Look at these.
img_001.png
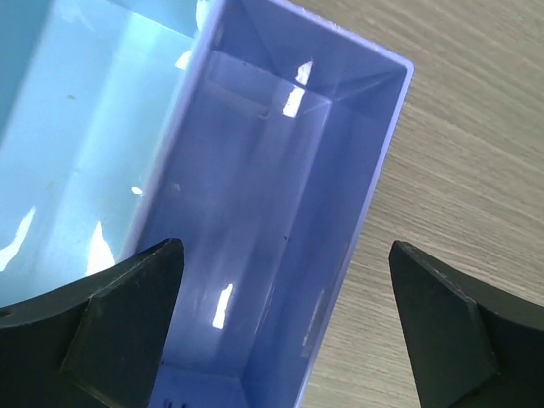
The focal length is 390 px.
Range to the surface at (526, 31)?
23.2 cm
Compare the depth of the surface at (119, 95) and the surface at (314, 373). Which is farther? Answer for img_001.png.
the surface at (314, 373)
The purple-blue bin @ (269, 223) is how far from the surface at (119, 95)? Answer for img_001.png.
9.5 cm
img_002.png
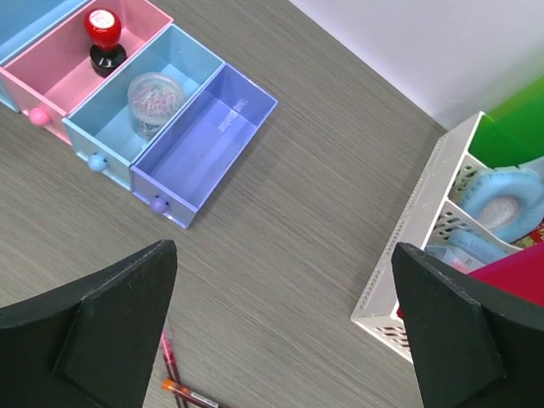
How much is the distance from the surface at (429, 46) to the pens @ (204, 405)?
53.1 cm
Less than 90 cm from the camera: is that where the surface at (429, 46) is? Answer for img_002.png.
yes
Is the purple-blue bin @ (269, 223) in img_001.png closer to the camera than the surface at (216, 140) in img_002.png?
yes
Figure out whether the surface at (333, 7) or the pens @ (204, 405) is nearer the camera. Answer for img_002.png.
the pens @ (204, 405)
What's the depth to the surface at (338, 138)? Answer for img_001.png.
18.2 cm
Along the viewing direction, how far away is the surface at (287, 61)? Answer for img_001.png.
17.6 cm
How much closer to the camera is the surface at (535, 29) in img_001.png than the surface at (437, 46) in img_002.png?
29.4 cm
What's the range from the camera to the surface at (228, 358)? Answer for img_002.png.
41.2 cm
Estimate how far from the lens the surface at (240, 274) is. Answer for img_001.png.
20.1 cm
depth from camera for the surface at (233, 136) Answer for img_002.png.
49.1 cm
